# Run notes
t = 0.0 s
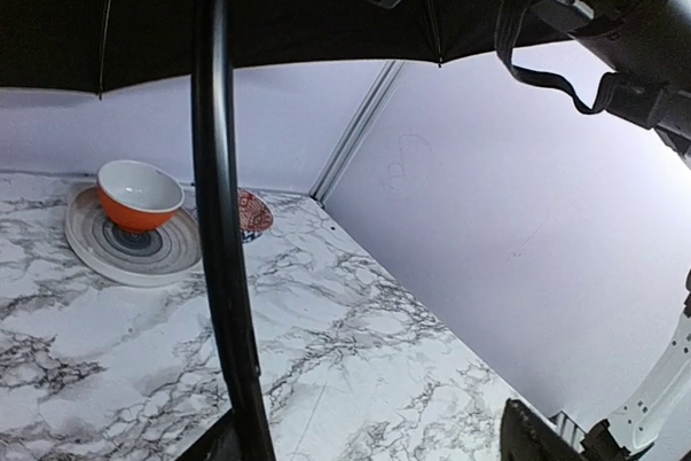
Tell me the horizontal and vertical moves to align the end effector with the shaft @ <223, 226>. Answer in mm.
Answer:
Left: 29 millimetres / up: 57 millimetres.
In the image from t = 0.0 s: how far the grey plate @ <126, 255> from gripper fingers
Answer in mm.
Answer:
407 millimetres.
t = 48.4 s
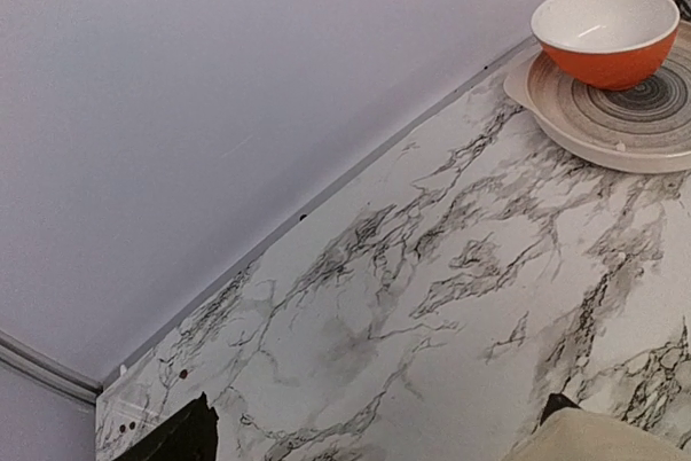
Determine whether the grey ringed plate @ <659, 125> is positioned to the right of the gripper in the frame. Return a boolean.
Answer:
True
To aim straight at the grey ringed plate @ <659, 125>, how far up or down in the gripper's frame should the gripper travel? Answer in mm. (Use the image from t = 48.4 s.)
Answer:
Up: 60 millimetres.
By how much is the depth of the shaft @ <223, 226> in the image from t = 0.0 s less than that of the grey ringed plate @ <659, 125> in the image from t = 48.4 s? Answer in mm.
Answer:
143 millimetres.
